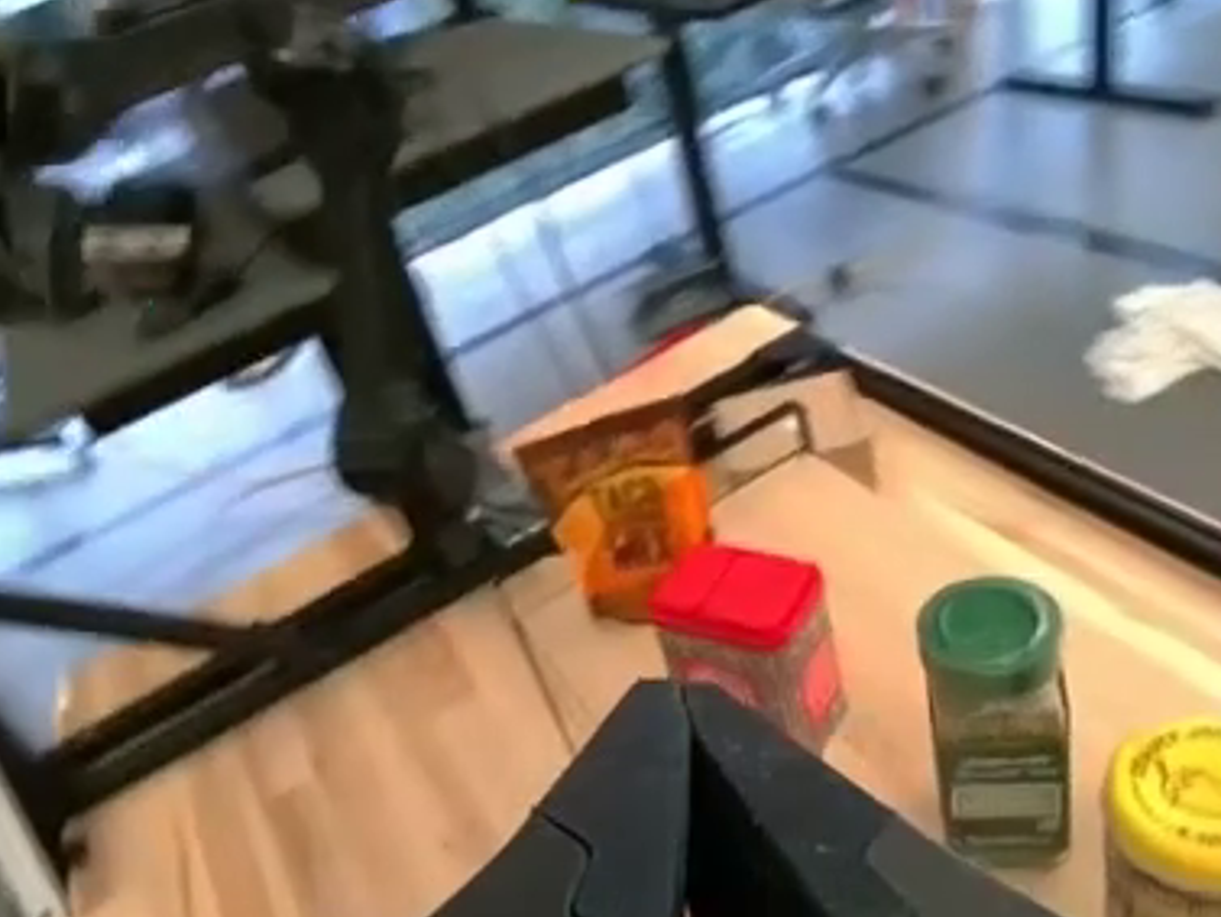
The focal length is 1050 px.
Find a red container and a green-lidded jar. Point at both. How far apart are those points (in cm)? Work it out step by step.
Red container: pixel (740, 610), depth ≈ 40.8 cm
Green-lidded jar: pixel (992, 617), depth ≈ 33.4 cm
Gap in the image plane ≈ 6.9 cm
Depth gap = 40.8 - 33.4 = 7.4 cm
Distance = √(gap in the image plane² + depth gap²) = √(6.9² + 7.4²) = 10.1 cm
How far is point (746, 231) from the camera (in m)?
3.304
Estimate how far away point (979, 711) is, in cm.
33.0
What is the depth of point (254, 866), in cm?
69.3
